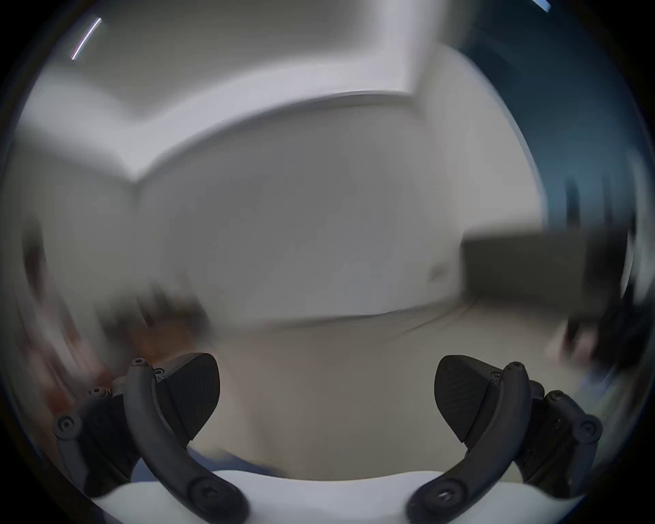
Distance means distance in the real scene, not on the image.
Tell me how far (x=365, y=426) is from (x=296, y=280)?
1134 millimetres

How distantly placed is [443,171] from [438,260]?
808 millimetres

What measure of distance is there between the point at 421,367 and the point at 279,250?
3.891 ft

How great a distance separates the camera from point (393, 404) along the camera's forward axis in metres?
0.49

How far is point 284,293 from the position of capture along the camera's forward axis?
1.44m

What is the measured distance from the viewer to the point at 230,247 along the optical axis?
1402 millimetres

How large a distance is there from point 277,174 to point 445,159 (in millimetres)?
1505

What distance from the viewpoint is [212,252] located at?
4.586 ft

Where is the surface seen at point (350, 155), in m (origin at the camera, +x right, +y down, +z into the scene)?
(0.184, -0.864, 1.394)

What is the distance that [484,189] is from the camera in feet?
3.56

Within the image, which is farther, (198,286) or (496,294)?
(198,286)

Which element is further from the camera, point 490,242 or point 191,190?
point 191,190

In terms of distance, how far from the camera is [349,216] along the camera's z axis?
4.676ft

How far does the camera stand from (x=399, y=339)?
960mm

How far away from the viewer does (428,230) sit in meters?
1.46

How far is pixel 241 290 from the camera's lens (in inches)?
56.21

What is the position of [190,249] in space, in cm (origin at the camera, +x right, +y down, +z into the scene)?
(-117.1, -11.1, 138.7)

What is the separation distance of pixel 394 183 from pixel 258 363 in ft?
4.99

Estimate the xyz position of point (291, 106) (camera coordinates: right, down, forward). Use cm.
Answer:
(-32.9, -140.3, 134.6)

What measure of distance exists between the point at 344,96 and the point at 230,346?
2.10m

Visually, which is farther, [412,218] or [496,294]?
[412,218]
